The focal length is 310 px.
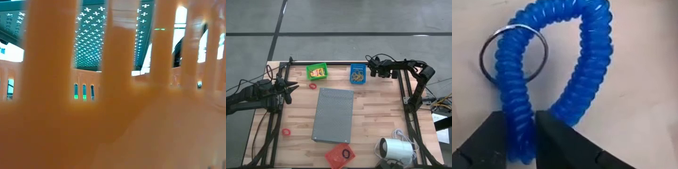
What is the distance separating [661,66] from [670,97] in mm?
14

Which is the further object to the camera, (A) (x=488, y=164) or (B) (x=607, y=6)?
(B) (x=607, y=6)

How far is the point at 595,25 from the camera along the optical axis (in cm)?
10.7

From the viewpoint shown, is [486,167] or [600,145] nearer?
[486,167]

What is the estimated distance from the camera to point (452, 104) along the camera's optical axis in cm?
10.0

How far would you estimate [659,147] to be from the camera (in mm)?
141

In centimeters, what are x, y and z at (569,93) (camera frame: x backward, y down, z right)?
(-10.6, 0.3, 0.1)

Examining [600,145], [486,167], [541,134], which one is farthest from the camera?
[600,145]

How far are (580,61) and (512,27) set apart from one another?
0.026m

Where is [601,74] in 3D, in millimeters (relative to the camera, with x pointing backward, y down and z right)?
(-108, -4, 12)

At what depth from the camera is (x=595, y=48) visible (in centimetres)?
10.7

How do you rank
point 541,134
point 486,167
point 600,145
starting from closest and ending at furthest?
point 486,167
point 541,134
point 600,145

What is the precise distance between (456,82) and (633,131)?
2.97 inches

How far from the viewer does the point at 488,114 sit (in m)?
0.106

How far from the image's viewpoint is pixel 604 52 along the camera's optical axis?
107 mm

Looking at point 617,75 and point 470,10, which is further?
point 617,75

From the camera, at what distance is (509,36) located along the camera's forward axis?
0.330ft

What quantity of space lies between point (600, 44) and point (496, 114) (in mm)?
42

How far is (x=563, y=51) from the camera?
0.399 ft

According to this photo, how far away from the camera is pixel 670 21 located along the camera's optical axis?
14.9 centimetres

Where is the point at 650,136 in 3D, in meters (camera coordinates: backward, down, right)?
(-0.139, 0.022, 0.035)

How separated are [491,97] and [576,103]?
2.9cm
